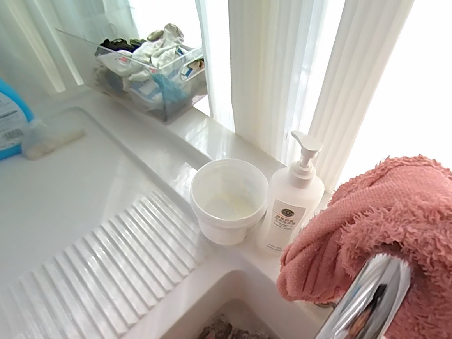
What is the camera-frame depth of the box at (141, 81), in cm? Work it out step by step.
Edge pixels: (57, 29), (206, 94)
Real span across the line of sight ≈ 41.2 cm
Apparent span = √((206 - 57)² + (94 - 29)²) = 163 px
Focal length ≈ 260 px
Depth = focal length × real span / apparent span = 260 × 41.2 / 163 = 65.7 cm
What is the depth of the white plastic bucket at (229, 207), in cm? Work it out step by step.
Edge pixels: (229, 158), (229, 245)
Real span across the line of sight ≈ 15.0 cm
Apparent span = 245 - 158 = 87 px
Depth = focal length × real span / apparent span = 260 × 15.0 / 87 = 44.8 cm
